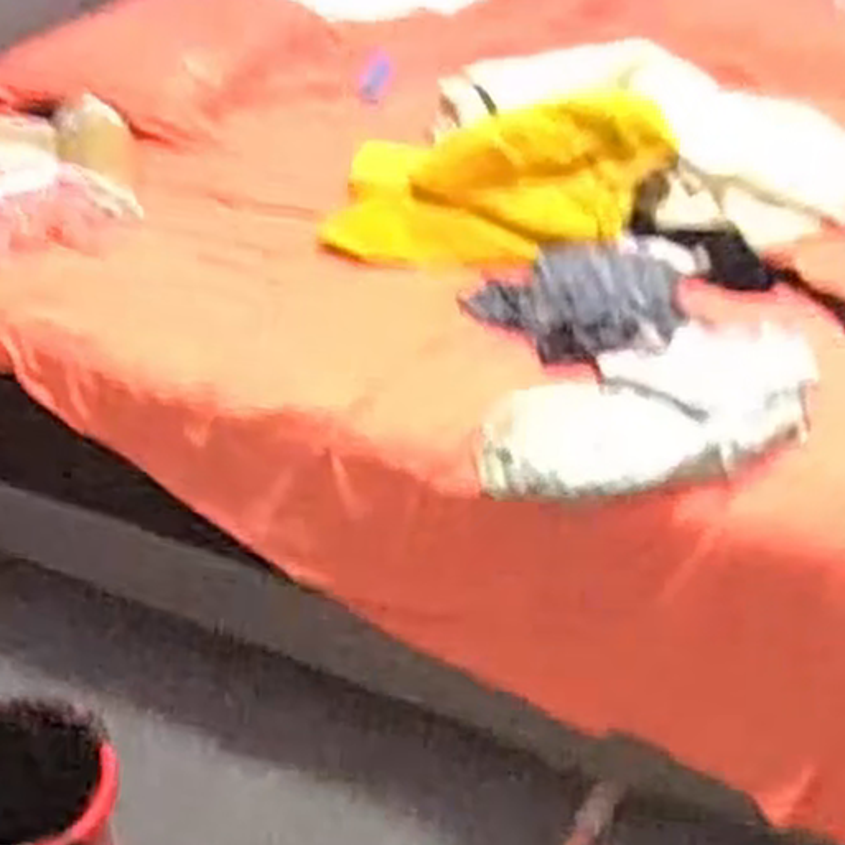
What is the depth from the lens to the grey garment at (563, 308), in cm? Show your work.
Edges: (463, 297), (688, 276)
True span across the view ≈ 30.5 cm
Apparent span = sqrt((688 - 463)^2 + (297 - 276)^2) = 226 px
Focal length ≈ 1290 px
Depth = focal length * true span / apparent span = 1290 * 30.5 / 226 = 174.1 cm
